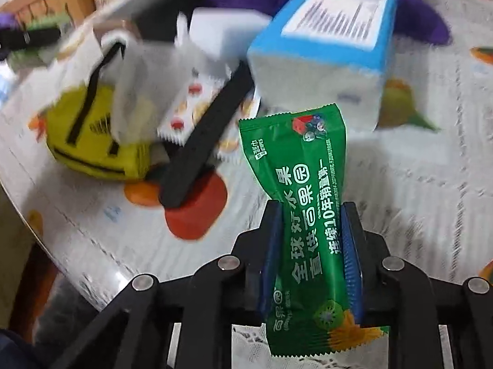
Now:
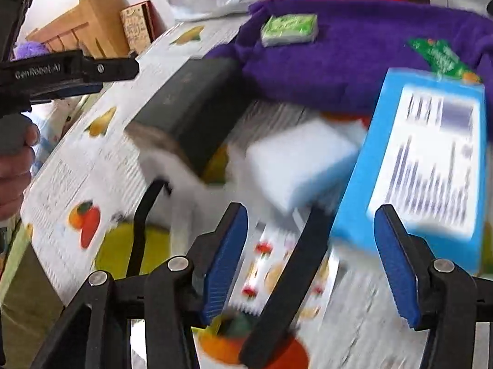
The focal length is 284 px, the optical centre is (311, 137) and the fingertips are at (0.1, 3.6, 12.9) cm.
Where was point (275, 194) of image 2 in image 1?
[209, 42]
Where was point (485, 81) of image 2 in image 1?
out of view
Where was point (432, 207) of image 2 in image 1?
[336, 29]
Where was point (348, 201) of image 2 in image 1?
[266, 30]
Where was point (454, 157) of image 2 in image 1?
[360, 8]
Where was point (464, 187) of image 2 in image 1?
[367, 22]
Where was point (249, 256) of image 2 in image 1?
[181, 96]
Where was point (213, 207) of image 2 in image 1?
[157, 63]
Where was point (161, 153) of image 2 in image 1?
[121, 31]
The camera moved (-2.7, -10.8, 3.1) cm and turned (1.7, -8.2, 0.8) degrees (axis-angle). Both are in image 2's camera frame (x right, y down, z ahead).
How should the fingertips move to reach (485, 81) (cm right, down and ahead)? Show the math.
Same point in image 1: out of view, so can't triangulate
Estimated depth ≈ 25.3 cm
Right of the camera ≈ 18.2 cm
Down from the camera ≈ -5.8 cm
Offset = (right, down, depth) - fingertips = (18.2, -5.8, 25.3) - (0.1, 3.6, 12.9) = (18.1, -9.4, 12.4) cm
Between the fingers? no
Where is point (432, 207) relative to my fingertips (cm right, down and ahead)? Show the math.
Same point in image 1: (336, 29)
Lens distortion: too large to triangulate
Estimated depth ≈ 14.8 cm
Right of the camera ≈ 6.9 cm
Down from the camera ≈ 4.0 cm
Offset = (right, down, depth) - fingertips = (6.9, 4.0, 14.8) - (0.1, 3.6, 12.9) = (6.8, 0.4, 1.9) cm
Between the fingers? no
